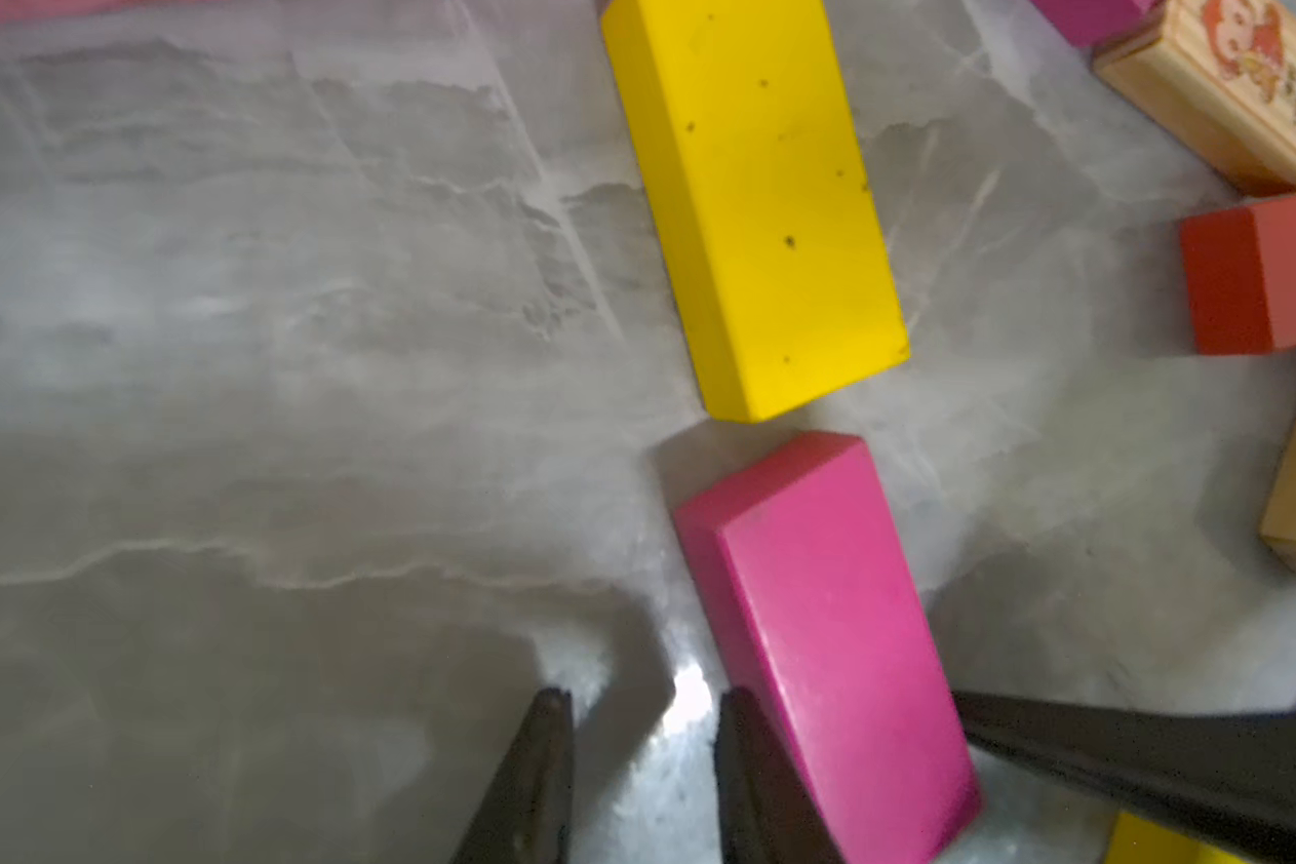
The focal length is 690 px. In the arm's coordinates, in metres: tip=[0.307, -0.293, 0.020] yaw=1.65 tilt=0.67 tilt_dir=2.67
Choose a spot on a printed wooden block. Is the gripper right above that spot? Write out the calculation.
Printed wooden block: pixel (1228, 54)
Spot straight below the gripper: (621, 709)
Gap right in the image ≈ 0.126 m
Gap up in the image ≈ 0.108 m
Image right, in the arm's axes = (cos(yaw), sin(yaw)) = (cos(1.65), sin(1.65)) = (-0.079, 0.997)
Image up, in the arm's axes = (-sin(yaw), cos(yaw)) = (-0.997, -0.079)
Move = gap right · image right + gap up · image up = 0.126 · (-0.079, 0.997) + 0.108 · (-0.997, -0.079) = (-0.118, 0.117) m
Goal = tip + move = (0.307, -0.293) + (-0.118, 0.117) = (0.189, -0.176) m
Length of the move = √((-0.118)² + 0.117²) = 0.166 m
Lined up (within 0.02 m)? 0.166 ≥ 0.02, so no
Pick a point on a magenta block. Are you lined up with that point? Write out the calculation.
Magenta block: pixel (825, 651)
Spot straight below the gripper: (621, 709)
Gap right in the image ≈ 0.024 m
Gap up in the image ≈ 0.009 m
Image right, in the arm's axes = (cos(yaw), sin(yaw)) = (cos(1.65), sin(1.65)) = (-0.079, 0.997)
Image up, in the arm's axes = (-sin(yaw), cos(yaw)) = (-0.997, -0.079)
Move = gap right · image right + gap up · image up = 0.024 · (-0.079, 0.997) + 0.009 · (-0.997, -0.079) = (-0.011, 0.023) m
Goal = tip + move = (0.307, -0.293) + (-0.011, 0.023) = (0.296, -0.270) m
Length of the move = √((-0.011)² + 0.023²) = 0.025 m
Lined up (within 0.02 m)? 0.025 ≥ 0.02, so no
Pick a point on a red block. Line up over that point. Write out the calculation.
Red block: pixel (1292, 268)
Spot straight below the gripper: (621, 709)
Gap right in the image ≈ 0.145 m
Gap up in the image ≈ 0.069 m
Image right, in the arm's axes = (cos(yaw), sin(yaw)) = (cos(1.65), sin(1.65)) = (-0.079, 0.997)
Image up, in the arm's axes = (-sin(yaw), cos(yaw)) = (-0.997, -0.079)
Move = gap right · image right + gap up · image up = 0.145 · (-0.079, 0.997) + 0.069 · (-0.997, -0.079) = (-0.080, 0.139) m
Goal = tip + move = (0.307, -0.293) + (-0.080, 0.139) = (0.227, -0.154) m
Length of the move = √((-0.080)² + 0.139²) = 0.160 m
Lined up before moving (within 0.02 m)? 0.160 ≥ 0.02, so no
